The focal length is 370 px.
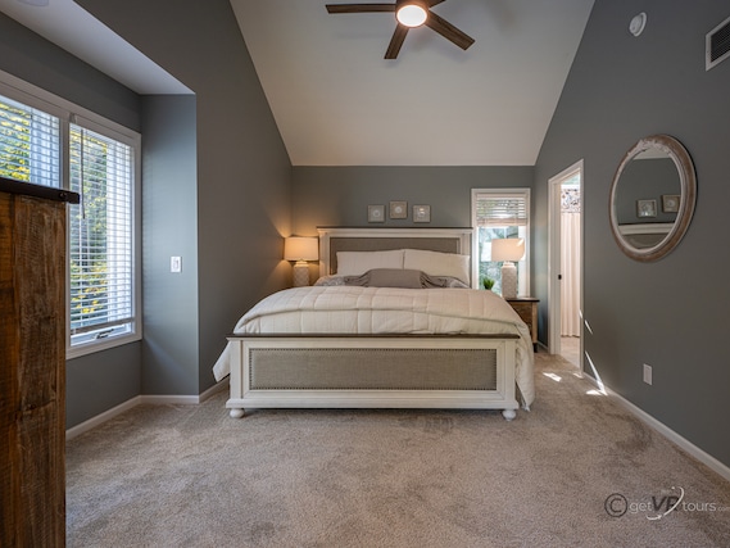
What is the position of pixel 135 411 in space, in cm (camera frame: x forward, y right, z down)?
(279, -170, 102)

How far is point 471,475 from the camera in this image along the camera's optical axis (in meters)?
1.86

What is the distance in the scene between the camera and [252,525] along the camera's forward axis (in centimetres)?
155

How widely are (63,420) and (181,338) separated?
2.38 m

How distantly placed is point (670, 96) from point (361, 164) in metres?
3.37

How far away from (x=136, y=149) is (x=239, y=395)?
6.60ft

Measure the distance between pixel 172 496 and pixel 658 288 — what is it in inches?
120

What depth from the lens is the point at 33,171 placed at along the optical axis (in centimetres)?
216

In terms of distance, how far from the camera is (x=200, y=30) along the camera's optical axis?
2.90 meters

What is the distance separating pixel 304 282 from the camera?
464cm

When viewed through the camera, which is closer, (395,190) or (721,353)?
(721,353)

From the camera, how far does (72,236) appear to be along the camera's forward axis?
7.88 ft

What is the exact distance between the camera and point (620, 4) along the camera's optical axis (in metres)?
2.75

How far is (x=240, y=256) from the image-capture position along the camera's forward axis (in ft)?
11.8

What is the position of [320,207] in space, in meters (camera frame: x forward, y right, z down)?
(5.00, -0.60, -0.90)

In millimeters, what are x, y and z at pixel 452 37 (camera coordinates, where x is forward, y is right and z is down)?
(2825, 683, -1834)

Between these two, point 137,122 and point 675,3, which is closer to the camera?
point 675,3

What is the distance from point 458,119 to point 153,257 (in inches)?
138

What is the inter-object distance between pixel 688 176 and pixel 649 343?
3.58 ft

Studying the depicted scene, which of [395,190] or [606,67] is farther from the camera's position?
[395,190]

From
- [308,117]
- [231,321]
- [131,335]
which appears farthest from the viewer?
[308,117]

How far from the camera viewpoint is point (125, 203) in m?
2.81

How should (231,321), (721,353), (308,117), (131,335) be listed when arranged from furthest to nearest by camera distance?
1. (308,117)
2. (231,321)
3. (131,335)
4. (721,353)
